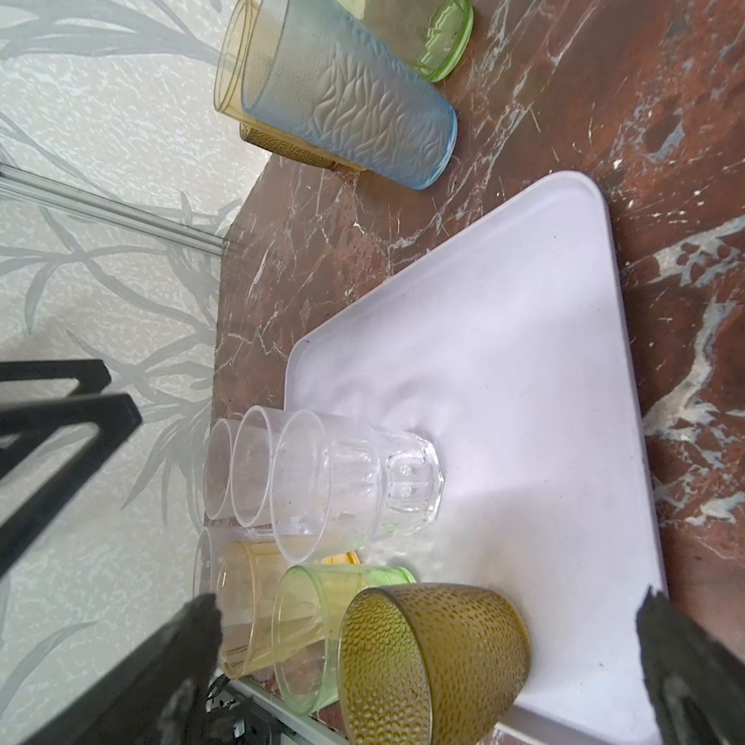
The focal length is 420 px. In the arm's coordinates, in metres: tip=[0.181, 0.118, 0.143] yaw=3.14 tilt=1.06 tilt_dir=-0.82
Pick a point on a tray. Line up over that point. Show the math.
Tray: pixel (478, 355)
Spot straight below the gripper: (652, 553)
Offset right in the image: about -0.101 m
Offset up in the image: about 0.102 m
Image right, in the arm's axes = (cos(yaw), sin(yaw)) = (cos(3.14), sin(3.14)) = (-1.000, 0.002)
Image up, in the arm's axes = (-sin(yaw), cos(yaw)) = (-0.002, -1.000)
Move = offset right * image right + offset up * image up = -0.101 * (-1.000, 0.002) + 0.102 * (-0.002, -1.000) = (0.101, -0.102) m
New position = tip + move = (0.181, 0.118) + (0.101, -0.102) = (0.282, 0.016) m
Distance to move = sqrt(0.101^2 + (-0.102)^2) = 0.144 m
Lined up before the move (within 0.02 m)? 0.144 >= 0.02, so no
